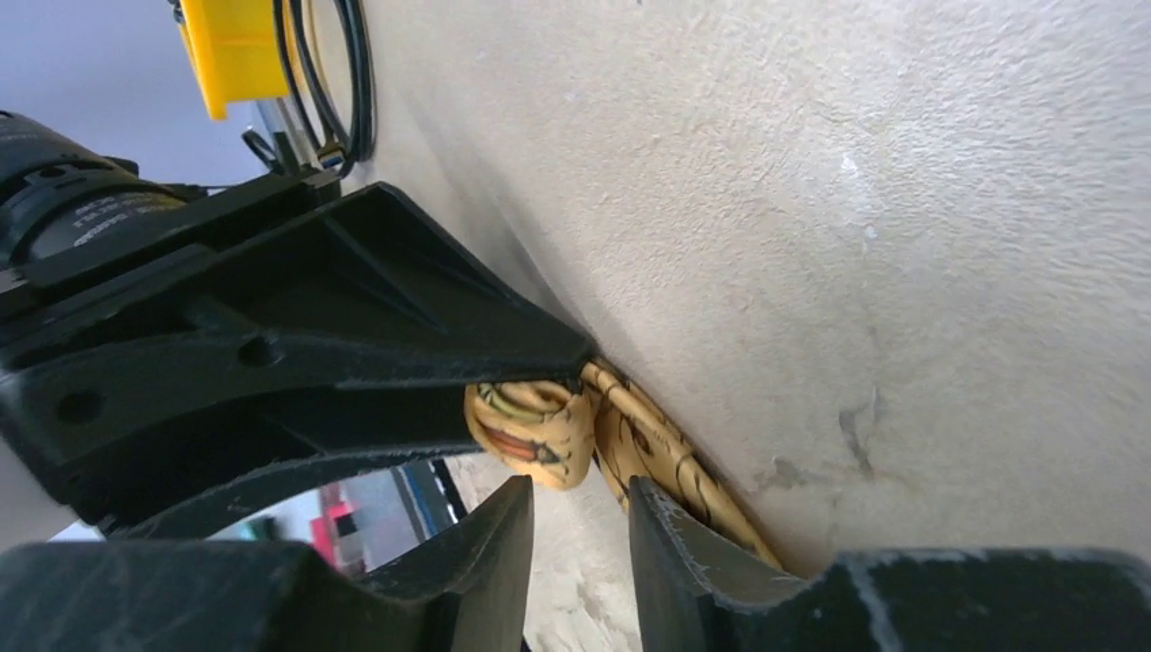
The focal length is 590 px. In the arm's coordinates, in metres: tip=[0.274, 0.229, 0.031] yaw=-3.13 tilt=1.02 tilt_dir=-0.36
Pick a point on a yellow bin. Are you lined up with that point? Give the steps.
Yellow bin: at (242, 27)
Going straight down, the gripper lands at: (633, 455)
Gap right in the image ≈ -0.408 m
Gap up in the image ≈ 0.123 m
Image right, in the arm's axes = (cos(yaw), sin(yaw)) = (cos(-3.13), sin(-3.13)) = (-1.000, -0.012)
Image up, in the arm's axes = (-sin(yaw), cos(yaw)) = (0.012, -1.000)
Move = gap right · image right + gap up · image up = -0.408 · (-1.000, -0.012) + 0.123 · (0.012, -1.000) = (0.409, -0.118) m
New position = tip + move = (0.274, 0.229) + (0.409, -0.118) = (0.683, 0.111) m
Length of the move = √(0.409² + (-0.118)²) = 0.426 m
Lined up (within 0.02 m)? 0.426 ≥ 0.02, so no
